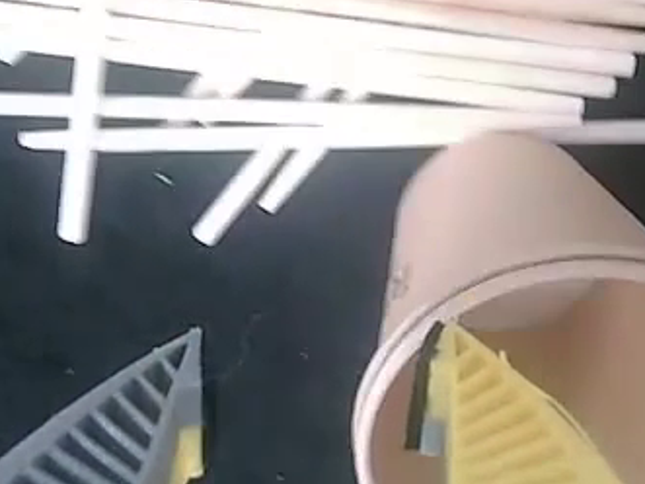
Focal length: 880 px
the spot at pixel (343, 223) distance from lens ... 24.9 cm
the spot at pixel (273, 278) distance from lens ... 25.6 cm
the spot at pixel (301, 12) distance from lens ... 23.4 cm
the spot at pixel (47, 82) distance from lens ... 25.1 cm
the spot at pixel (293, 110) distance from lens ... 24.1 cm
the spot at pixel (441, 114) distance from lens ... 23.5 cm
